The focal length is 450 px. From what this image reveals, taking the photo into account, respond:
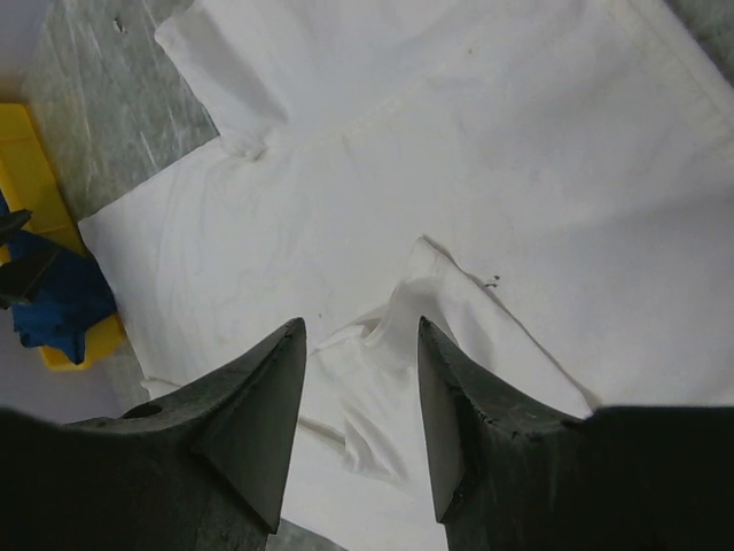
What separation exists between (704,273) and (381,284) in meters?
0.16

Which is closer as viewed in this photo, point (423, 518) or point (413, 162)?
point (413, 162)

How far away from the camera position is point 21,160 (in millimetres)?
577

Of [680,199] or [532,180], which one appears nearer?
[680,199]

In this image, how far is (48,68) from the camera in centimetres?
50.3

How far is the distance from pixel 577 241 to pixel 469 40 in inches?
3.81

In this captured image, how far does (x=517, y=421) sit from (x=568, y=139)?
0.14m

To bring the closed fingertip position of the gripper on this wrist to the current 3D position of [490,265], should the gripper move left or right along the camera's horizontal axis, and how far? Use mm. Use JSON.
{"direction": "right", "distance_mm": 61}

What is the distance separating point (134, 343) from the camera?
61.2 cm

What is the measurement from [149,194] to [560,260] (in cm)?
38.8

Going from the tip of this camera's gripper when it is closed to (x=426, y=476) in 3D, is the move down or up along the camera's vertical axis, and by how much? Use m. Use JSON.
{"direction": "down", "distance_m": 0.118}

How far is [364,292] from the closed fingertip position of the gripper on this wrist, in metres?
0.13

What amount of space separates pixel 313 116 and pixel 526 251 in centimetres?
14.6

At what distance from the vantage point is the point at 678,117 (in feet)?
0.50

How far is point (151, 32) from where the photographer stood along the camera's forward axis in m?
0.34

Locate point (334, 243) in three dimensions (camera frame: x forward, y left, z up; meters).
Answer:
(0.286, 0.026, 0.019)

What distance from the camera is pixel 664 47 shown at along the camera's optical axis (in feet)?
0.49

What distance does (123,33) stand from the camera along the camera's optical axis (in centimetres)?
37.3

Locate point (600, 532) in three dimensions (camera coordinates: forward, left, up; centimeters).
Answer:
(3.4, -1.7, -2.0)

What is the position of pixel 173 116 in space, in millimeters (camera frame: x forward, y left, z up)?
(363, 164, 127)

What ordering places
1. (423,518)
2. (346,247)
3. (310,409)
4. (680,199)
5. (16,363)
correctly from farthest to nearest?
(16,363) → (310,409) → (423,518) → (346,247) → (680,199)

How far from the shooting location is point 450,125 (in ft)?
0.69

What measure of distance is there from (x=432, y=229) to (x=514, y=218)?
1.78 inches

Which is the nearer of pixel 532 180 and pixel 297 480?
pixel 532 180

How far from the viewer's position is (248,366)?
10.0 centimetres

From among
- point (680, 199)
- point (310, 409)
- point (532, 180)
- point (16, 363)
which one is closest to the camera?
point (680, 199)

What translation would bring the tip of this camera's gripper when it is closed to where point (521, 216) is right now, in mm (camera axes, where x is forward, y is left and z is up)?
(52, -70, 44)
